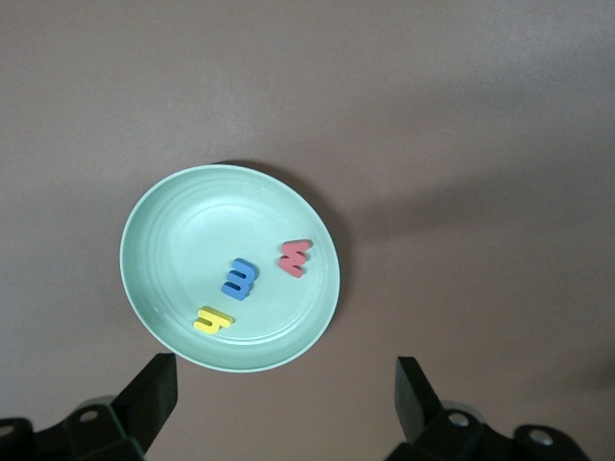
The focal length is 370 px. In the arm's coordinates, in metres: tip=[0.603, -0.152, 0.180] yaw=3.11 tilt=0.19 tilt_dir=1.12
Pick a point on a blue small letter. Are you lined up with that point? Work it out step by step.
Blue small letter: at (241, 279)
Spot straight below the gripper: (314, 252)
Offset right in the picture ~ -0.068 m
Offset up in the picture ~ -0.027 m
Picture right, in the arm's axes = (cos(yaw), sin(yaw)) = (cos(3.11), sin(3.11)) = (-1.000, 0.032)
Picture up, in the arm's axes = (-sin(yaw), cos(yaw)) = (-0.032, -1.000)
Move = offset right * picture right + offset up * picture up = -0.068 * (-1.000, 0.032) + (-0.027) * (-0.032, -1.000) = (0.069, 0.025) m
Target = tip + move = (0.603, -0.152) + (0.069, 0.025) = (0.672, -0.127) m
Length of the move = sqrt(0.069**2 + 0.025**2) = 0.073 m
Lined up (within 0.02 m)? 0.073 >= 0.02, so no
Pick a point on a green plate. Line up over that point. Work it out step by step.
Green plate: at (174, 241)
Spot straight below the gripper: (314, 252)
Offset right in the picture ~ -0.132 m
Offset up in the picture ~ 0.007 m
Picture right, in the arm's axes = (cos(yaw), sin(yaw)) = (cos(3.11), sin(3.11)) = (-1.000, 0.032)
Picture up, in the arm's axes = (-sin(yaw), cos(yaw)) = (-0.032, -1.000)
Move = offset right * picture right + offset up * picture up = -0.132 * (-1.000, 0.032) + 0.007 * (-0.032, -1.000) = (0.132, -0.011) m
Target = tip + move = (0.603, -0.152) + (0.132, -0.011) = (0.735, -0.163) m
Length of the move = sqrt(0.132**2 + (-0.011)**2) = 0.132 m
Lined up before the move (within 0.02 m)? 0.132 >= 0.02, so no
